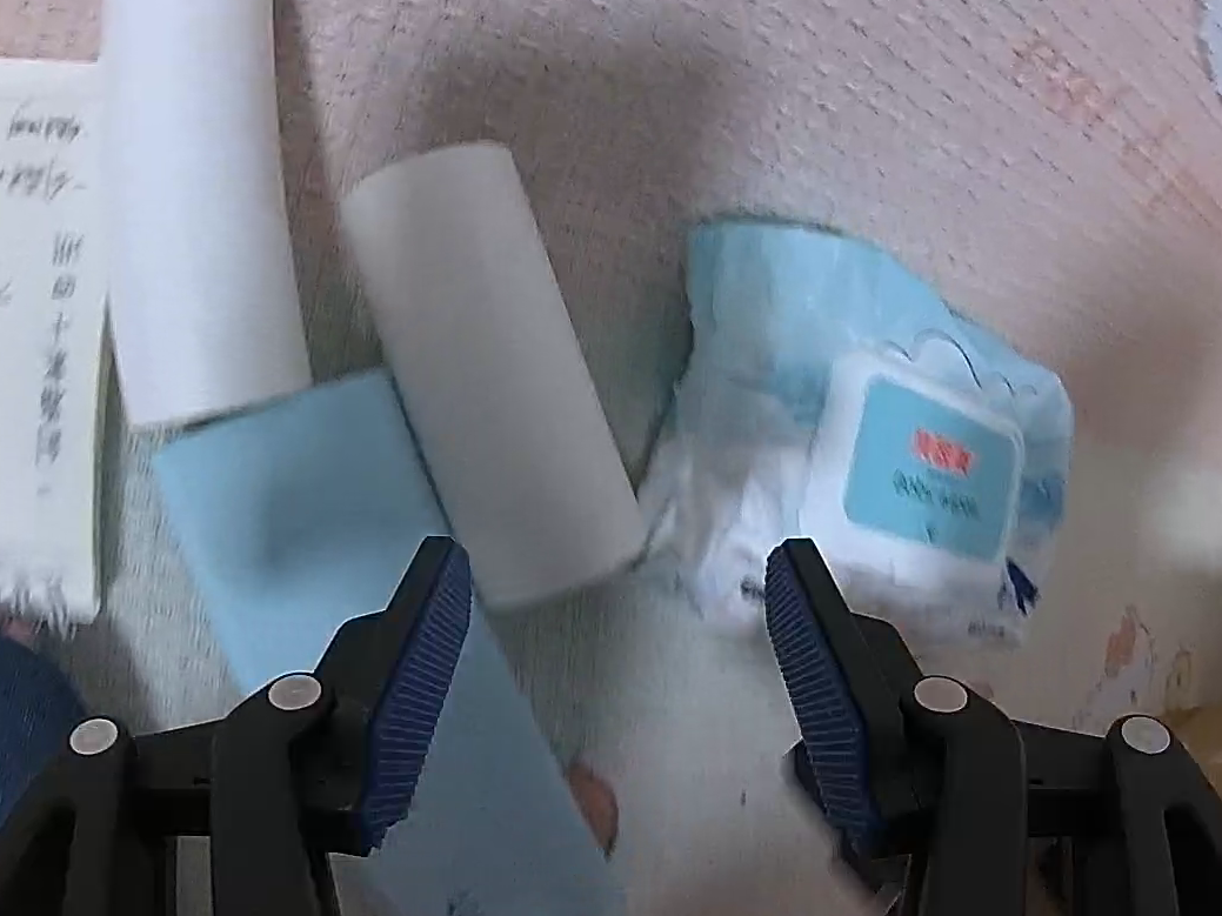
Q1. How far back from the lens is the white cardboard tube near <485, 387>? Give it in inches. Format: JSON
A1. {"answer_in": 5.4}

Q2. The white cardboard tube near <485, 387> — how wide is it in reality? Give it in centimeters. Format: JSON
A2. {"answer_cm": 3.7}

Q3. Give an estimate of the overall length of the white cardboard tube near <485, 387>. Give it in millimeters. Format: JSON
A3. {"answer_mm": 93}

